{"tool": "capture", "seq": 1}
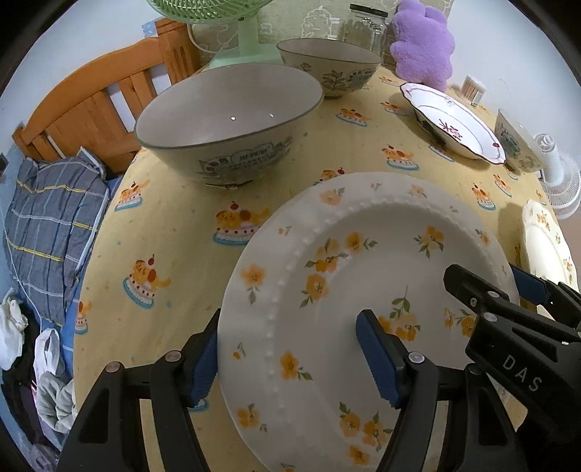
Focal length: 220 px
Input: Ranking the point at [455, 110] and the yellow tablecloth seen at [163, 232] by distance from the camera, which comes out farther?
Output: The point at [455, 110]
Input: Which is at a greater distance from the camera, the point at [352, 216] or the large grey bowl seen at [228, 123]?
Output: The large grey bowl seen at [228, 123]
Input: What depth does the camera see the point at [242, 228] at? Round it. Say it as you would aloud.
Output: Fifteen centimetres
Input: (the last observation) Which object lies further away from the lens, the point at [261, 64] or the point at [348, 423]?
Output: The point at [261, 64]
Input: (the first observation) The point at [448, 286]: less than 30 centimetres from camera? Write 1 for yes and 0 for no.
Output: 1
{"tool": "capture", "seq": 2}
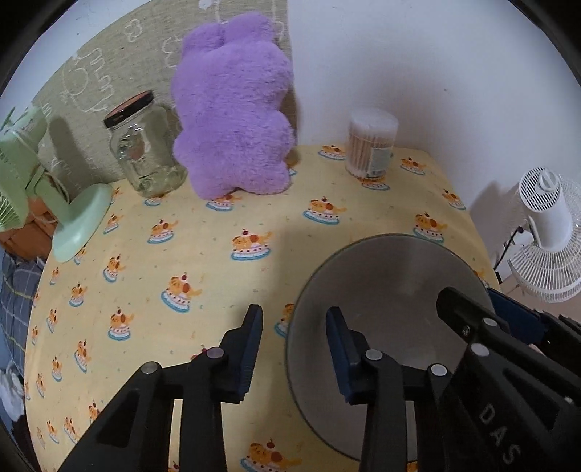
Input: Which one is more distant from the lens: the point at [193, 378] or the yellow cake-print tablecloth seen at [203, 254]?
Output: The yellow cake-print tablecloth seen at [203, 254]
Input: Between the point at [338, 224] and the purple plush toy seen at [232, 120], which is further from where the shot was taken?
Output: The point at [338, 224]
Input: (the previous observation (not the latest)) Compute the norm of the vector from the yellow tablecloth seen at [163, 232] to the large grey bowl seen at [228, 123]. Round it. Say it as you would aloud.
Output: Eleven centimetres
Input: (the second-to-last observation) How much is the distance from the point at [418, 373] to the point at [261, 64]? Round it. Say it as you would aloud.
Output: Twenty-three centimetres
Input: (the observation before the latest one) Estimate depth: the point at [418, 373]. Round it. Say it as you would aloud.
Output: Six centimetres
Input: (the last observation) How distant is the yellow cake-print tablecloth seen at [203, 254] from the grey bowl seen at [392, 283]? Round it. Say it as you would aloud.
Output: Seventeen centimetres
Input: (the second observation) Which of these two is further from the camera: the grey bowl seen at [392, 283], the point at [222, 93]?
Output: The point at [222, 93]
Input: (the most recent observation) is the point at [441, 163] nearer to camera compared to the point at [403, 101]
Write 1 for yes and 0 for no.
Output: 0
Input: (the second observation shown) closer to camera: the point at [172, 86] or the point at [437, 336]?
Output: The point at [437, 336]
